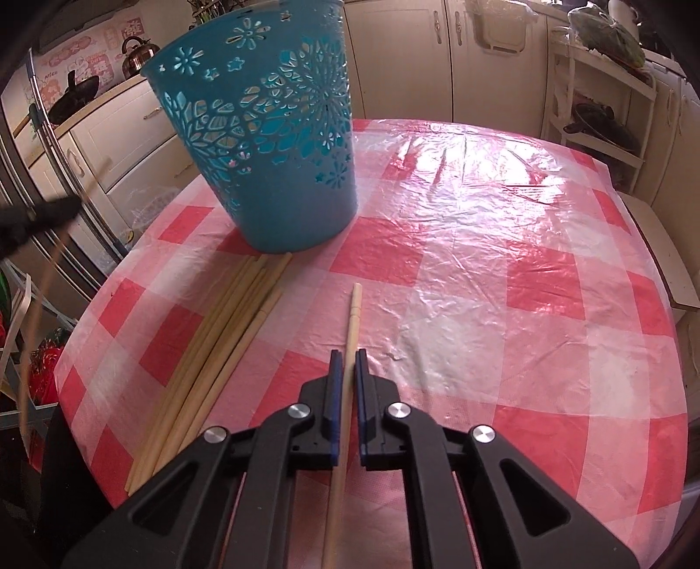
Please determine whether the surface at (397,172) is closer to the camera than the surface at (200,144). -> No.
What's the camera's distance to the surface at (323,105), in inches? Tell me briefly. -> 4.6 inches or so.
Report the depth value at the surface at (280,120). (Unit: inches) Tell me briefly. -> I'd say 4.3 inches.
